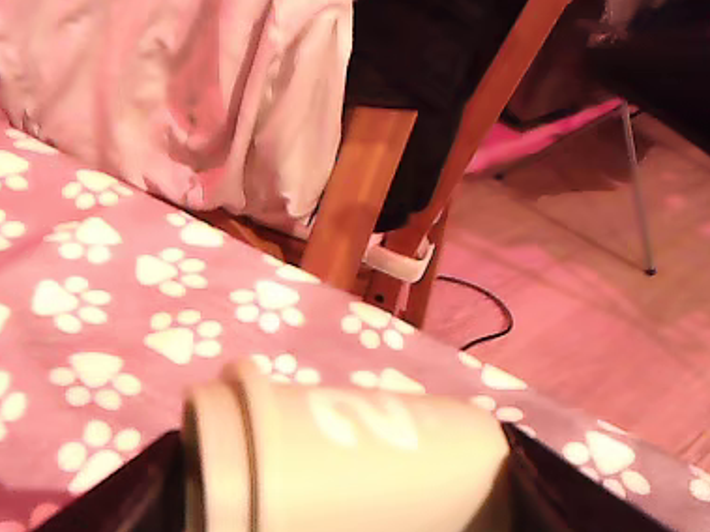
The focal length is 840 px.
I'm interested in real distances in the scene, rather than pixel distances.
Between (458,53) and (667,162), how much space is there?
182.5 centimetres

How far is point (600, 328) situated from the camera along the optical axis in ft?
5.05

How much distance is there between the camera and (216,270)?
0.38 meters

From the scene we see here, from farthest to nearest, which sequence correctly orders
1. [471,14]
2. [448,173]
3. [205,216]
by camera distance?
1. [448,173]
2. [205,216]
3. [471,14]

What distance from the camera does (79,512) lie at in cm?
9.8

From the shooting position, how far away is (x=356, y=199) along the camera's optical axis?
51.9 centimetres

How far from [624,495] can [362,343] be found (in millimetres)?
117

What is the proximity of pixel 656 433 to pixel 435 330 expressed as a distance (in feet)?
1.24

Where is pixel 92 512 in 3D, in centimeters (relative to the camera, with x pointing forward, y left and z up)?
(9.8, 3.1, -2.9)

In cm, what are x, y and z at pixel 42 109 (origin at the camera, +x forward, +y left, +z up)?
(59.5, 22.4, 11.2)

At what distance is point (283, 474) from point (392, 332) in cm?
27.6

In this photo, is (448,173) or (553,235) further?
(553,235)

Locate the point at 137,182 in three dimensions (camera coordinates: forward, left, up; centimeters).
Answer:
(59.9, 15.6, 6.0)

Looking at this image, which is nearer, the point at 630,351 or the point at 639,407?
the point at 639,407

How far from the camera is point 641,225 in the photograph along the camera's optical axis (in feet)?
5.85

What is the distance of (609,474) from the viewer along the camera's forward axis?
0.33 m

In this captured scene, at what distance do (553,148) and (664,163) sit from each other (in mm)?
281

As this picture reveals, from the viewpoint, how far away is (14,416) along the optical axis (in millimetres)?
293

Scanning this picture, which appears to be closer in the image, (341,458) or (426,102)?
(341,458)

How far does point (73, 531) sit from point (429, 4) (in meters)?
0.39

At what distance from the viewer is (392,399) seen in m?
0.12

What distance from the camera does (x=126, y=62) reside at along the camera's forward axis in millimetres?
571

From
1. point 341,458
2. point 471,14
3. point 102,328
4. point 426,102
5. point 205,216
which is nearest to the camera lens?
point 341,458
